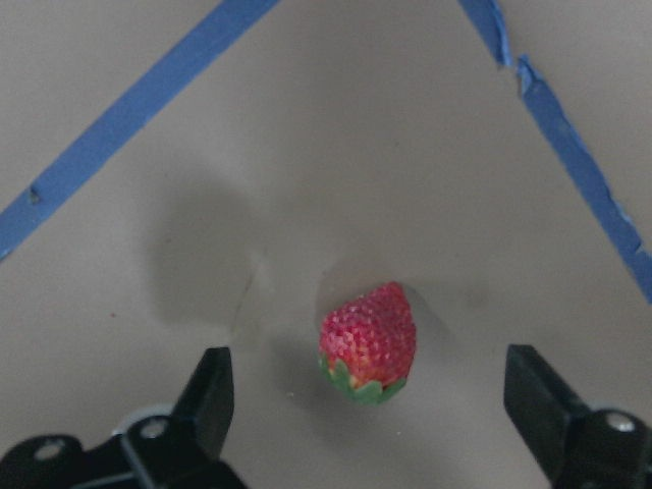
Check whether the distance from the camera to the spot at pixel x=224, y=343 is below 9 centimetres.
No.
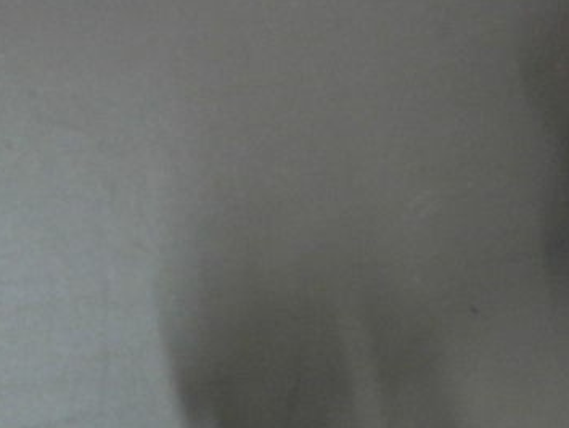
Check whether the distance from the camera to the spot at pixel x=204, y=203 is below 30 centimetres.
Yes.
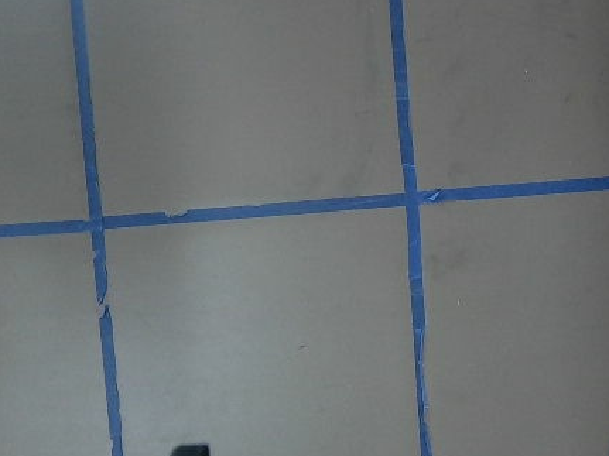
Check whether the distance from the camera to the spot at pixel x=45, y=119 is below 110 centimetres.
Yes.
